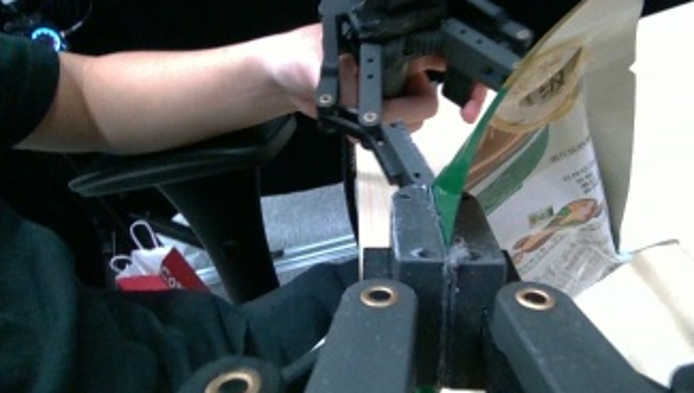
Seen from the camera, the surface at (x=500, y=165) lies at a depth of 0.132 metres.
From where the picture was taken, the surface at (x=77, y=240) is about 1.235 metres away.
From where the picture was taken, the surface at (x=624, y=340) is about 0.217 metres away.
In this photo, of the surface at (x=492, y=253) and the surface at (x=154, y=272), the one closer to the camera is the surface at (x=492, y=253).
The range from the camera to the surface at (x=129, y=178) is 0.465 metres.
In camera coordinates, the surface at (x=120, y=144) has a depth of 0.447 metres.
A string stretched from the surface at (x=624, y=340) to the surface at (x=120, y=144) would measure 0.431 metres.
